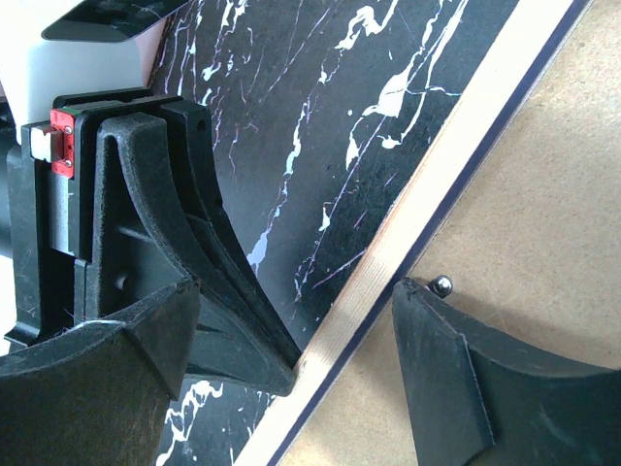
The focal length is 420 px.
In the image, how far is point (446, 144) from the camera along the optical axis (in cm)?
14.6

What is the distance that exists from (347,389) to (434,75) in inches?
5.12

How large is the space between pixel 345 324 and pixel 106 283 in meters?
0.091

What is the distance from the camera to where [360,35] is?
0.192 m

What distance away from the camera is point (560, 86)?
12.4 centimetres

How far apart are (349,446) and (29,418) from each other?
13.5 cm

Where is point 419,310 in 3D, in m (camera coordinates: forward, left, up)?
(0.113, -0.029, -0.021)

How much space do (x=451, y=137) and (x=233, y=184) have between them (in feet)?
0.473

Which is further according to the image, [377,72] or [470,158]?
[377,72]

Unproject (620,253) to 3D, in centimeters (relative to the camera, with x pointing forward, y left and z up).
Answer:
(11.0, -8.3, -0.6)

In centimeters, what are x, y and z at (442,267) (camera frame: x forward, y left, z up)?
(14.6, -4.6, -1.2)

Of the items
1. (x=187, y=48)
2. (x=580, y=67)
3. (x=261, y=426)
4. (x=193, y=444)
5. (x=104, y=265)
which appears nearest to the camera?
(x=580, y=67)

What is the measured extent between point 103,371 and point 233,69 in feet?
0.736

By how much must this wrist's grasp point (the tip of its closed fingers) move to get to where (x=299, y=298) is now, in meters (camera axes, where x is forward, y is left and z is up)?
(0.056, -0.001, -0.013)

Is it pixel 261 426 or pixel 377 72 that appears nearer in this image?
pixel 377 72

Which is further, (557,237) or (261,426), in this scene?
(261,426)

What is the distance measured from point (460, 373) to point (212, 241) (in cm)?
10.9

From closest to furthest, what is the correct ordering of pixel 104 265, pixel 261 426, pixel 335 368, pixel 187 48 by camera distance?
pixel 104 265
pixel 335 368
pixel 261 426
pixel 187 48

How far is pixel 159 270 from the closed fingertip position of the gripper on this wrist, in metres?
0.049

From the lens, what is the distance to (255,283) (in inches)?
6.84

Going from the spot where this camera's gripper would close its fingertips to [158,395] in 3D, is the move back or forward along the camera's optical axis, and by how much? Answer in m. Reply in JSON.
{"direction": "back", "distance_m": 0.039}

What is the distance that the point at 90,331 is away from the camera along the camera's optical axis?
3.66 inches

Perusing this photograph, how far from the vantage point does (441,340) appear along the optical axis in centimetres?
9.4

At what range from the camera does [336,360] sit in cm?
17.3

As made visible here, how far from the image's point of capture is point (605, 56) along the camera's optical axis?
4.57 inches

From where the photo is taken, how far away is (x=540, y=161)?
126 mm

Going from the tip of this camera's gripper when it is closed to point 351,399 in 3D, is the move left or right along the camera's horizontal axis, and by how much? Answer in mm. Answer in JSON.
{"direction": "right", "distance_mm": 23}
